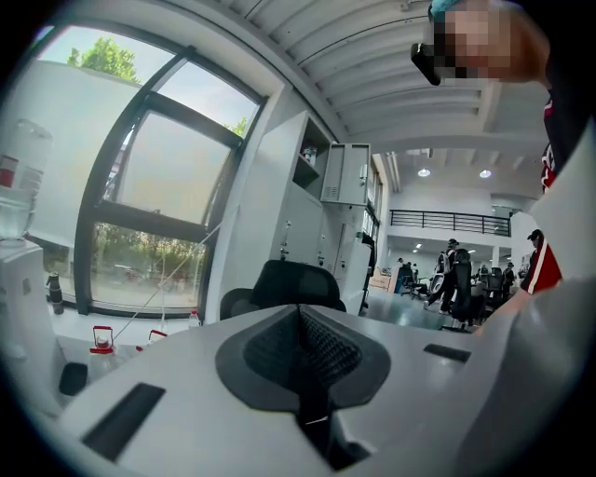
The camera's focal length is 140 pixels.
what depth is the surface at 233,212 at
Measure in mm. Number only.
896

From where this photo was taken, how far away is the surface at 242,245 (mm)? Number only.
714

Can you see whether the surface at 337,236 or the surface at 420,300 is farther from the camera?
surface at 420,300

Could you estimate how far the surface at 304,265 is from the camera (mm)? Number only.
582

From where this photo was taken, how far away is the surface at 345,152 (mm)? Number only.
806

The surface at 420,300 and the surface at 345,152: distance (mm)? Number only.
4694

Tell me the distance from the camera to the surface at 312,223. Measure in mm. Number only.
752

